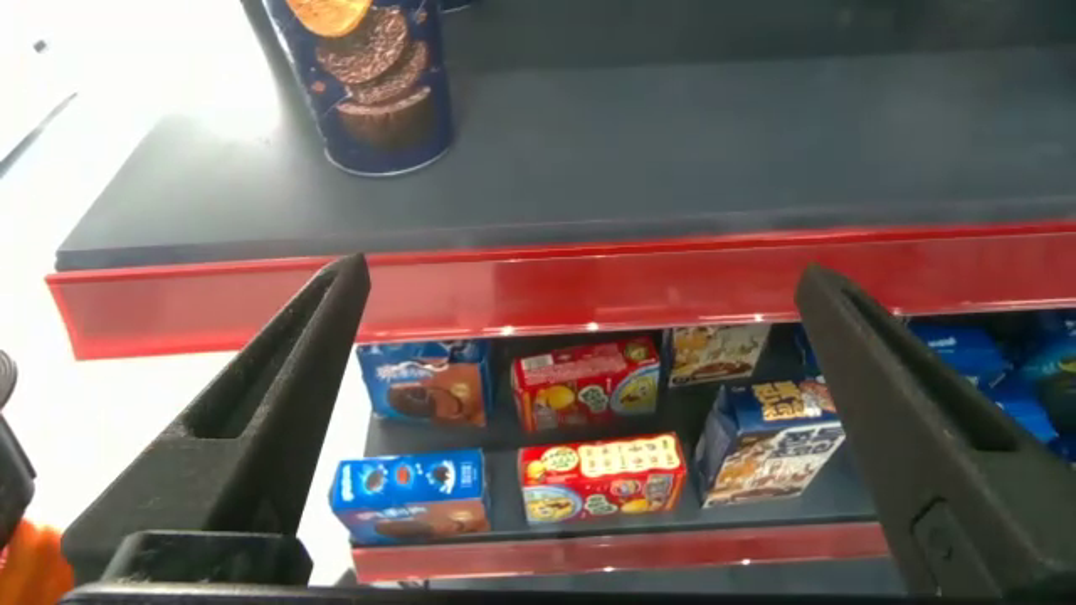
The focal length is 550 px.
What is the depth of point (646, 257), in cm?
22.6
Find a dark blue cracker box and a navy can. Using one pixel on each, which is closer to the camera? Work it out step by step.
Dark blue cracker box: at (406, 498), depth ≈ 47.1 cm
Navy can: at (360, 42), depth ≈ 21.1 cm
Comparison: 21.1 < 47.1
Closer to the camera: navy can
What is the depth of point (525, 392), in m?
0.554
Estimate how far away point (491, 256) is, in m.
0.224
